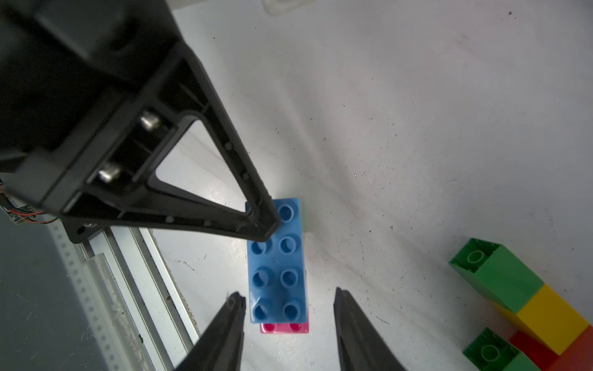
### Want to know: the green brick located at (x=485, y=262) or the blue brick located at (x=275, y=257), nearer the gripper tips?
blue brick

